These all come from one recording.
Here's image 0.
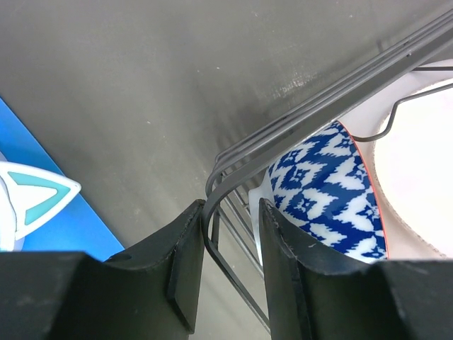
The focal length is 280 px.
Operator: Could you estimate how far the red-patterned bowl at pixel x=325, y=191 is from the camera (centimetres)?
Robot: Approximately 13.8 cm.
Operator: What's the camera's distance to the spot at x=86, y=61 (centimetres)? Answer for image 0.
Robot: The camera is 18.6 cm from the spot at x=86, y=61.
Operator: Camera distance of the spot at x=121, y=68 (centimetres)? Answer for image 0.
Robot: The spot at x=121, y=68 sits about 19.1 cm away.
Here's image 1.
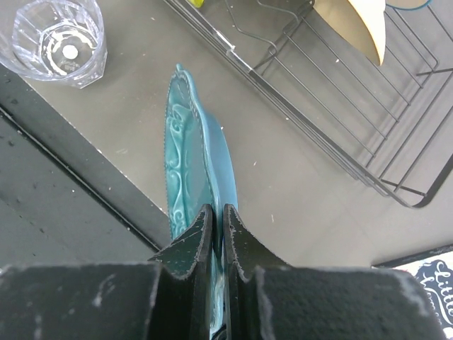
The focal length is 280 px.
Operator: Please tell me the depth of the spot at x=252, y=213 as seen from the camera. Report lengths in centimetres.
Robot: Roughly 36.3 cm from the viewpoint.
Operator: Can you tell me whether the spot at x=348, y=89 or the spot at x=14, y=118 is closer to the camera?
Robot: The spot at x=14, y=118 is closest.
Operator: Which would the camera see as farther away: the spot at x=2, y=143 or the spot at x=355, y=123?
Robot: It's the spot at x=355, y=123.
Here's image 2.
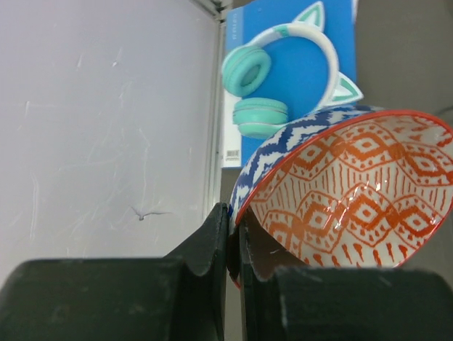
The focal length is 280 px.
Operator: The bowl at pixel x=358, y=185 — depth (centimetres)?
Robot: Approximately 16.8 cm.
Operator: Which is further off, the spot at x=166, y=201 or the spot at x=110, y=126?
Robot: the spot at x=166, y=201
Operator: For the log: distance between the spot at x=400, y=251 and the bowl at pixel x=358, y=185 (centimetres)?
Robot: About 4.4 cm, straight-line.
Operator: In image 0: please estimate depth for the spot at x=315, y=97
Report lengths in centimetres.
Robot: 22.3 cm from the camera.
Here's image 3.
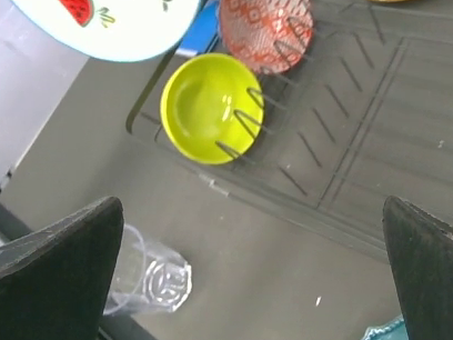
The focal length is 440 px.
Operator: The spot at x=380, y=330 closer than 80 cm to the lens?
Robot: yes
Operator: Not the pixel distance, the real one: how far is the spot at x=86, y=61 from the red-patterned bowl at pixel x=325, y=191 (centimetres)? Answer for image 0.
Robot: ~17.5 cm
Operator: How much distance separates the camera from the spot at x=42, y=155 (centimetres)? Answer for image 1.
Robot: Around 28.8 cm.
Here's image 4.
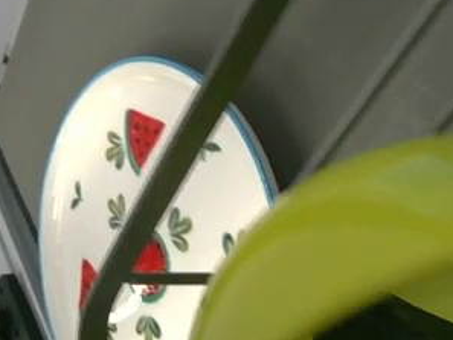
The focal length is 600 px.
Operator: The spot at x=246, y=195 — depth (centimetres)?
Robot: Around 26.0 cm.
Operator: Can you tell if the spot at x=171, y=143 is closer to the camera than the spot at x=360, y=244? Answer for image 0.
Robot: no
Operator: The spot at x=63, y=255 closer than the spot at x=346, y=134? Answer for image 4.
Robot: no
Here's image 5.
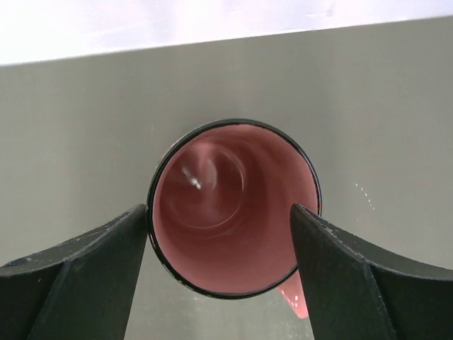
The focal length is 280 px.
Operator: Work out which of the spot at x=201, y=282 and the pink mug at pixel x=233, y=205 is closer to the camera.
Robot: The spot at x=201, y=282 sits closer.
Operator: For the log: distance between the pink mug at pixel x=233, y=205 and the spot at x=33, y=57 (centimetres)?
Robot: Somewhere around 22.9 cm.
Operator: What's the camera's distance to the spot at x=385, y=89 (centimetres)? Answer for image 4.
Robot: Estimated at 22.5 cm.
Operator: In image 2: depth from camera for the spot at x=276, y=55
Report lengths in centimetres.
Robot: I'd say 49.7 cm.
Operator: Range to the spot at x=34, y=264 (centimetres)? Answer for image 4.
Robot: The depth is 44.8 cm.
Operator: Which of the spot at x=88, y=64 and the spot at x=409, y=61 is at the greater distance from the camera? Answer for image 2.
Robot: The farther one is the spot at x=88, y=64.
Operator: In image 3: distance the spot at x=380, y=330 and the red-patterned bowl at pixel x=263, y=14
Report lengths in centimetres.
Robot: 33.3 cm
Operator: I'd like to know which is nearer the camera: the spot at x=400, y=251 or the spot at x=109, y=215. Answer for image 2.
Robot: The nearer one is the spot at x=400, y=251.
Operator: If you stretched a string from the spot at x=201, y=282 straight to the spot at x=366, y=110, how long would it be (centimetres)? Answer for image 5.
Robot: Around 21.7 cm.
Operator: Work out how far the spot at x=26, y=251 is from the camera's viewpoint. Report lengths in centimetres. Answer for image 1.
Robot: Around 29.0 cm.
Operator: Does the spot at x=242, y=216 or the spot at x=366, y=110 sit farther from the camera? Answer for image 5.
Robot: The spot at x=366, y=110, by depth.
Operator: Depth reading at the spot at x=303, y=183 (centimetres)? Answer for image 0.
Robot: Its depth is about 14.3 cm.
